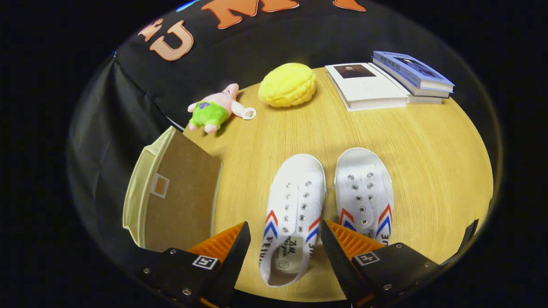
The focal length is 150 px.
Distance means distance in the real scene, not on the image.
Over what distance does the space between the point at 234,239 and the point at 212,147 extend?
0.395 m

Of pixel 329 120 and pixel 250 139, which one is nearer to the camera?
pixel 329 120

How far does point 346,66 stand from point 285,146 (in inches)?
15.99

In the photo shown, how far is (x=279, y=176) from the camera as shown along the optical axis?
221 millimetres

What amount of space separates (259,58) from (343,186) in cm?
69.2

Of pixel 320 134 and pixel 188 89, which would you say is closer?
pixel 320 134

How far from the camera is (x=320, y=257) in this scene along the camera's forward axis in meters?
0.160

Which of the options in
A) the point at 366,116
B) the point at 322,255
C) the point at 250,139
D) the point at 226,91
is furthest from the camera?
the point at 226,91

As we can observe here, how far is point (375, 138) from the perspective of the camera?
24.0cm

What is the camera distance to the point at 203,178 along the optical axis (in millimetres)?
292

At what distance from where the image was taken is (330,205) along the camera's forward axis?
21.0 cm

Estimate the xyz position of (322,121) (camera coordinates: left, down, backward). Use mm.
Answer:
(-108, -85, -319)

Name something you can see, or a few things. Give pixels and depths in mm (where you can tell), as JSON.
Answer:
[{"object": "yellow bumpy squishy ball", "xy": [287, 84], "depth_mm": 316}, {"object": "storage box", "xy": [177, 193], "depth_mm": 218}, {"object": "round wooden table", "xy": [425, 147]}]

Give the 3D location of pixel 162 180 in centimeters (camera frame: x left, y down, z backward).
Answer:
(18.9, 4.7, -19.7)

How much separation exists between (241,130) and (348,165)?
1.073 feet

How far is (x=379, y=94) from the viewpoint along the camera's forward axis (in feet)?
0.839

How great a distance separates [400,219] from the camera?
142 millimetres

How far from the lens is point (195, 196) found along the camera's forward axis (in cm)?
25.7
